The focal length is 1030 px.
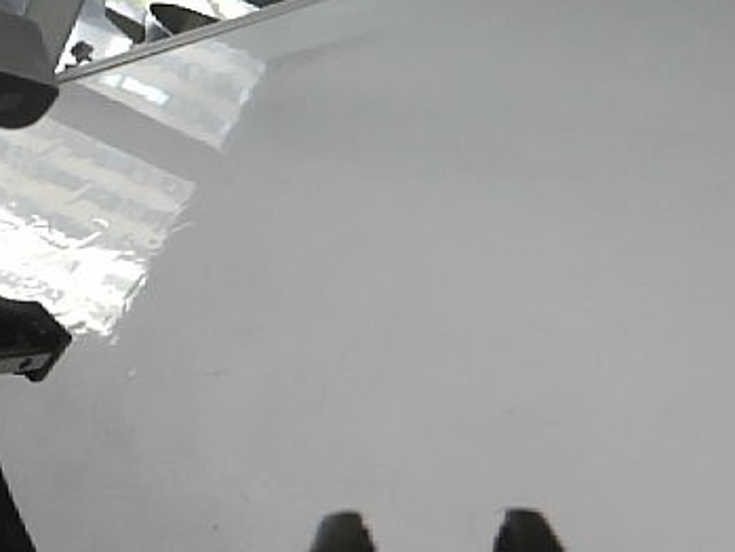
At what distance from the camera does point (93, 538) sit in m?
0.430

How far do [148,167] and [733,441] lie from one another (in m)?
0.441

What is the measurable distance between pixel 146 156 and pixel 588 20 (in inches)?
12.63

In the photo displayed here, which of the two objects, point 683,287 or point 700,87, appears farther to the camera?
point 700,87

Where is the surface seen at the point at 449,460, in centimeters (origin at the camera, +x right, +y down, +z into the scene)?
(3.4, 7.6, 42.0)

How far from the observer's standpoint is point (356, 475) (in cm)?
42.5

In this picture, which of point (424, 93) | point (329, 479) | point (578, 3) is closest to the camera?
point (329, 479)

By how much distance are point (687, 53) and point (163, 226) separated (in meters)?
0.346

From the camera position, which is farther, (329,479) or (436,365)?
(436,365)

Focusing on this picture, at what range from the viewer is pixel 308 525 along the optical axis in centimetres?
40.9

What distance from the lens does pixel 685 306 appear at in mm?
459

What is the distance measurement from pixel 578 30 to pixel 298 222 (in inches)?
10.34

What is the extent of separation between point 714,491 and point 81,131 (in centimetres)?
54.7

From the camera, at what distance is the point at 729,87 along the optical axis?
1.989 feet

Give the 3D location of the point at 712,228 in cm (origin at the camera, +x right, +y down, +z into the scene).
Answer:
(17.1, -2.3, 50.1)

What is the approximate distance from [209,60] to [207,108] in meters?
0.085

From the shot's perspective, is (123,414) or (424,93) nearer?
(123,414)

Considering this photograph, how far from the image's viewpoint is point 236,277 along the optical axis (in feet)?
1.859

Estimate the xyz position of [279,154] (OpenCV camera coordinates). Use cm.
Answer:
(-5.6, -7.7, 66.9)

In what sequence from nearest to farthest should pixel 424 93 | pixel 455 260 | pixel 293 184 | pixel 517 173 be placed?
pixel 455 260, pixel 517 173, pixel 293 184, pixel 424 93

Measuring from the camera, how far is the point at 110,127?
75.9 cm

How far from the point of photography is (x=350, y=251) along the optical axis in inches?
22.06

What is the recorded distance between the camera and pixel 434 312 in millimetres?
500
